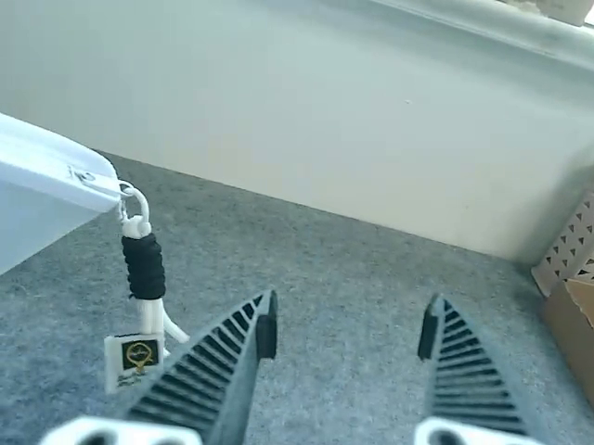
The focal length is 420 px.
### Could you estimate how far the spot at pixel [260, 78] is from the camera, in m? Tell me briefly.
The depth of the spot at pixel [260, 78] is 0.443 m.

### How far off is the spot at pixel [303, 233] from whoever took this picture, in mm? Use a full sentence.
From the lens, the spot at pixel [303, 233] is about 463 mm away.

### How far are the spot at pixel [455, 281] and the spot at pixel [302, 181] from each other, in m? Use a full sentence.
The distance of the spot at pixel [455, 281] from the spot at pixel [302, 181] is about 0.209 m.

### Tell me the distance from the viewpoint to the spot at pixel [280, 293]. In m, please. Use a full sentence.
Along the camera's viewing axis, the spot at pixel [280, 293] is 0.378 m out.

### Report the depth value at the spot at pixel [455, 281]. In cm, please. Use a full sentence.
The spot at pixel [455, 281] has a depth from the camera of 46.4 cm.

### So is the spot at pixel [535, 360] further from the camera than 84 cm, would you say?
no

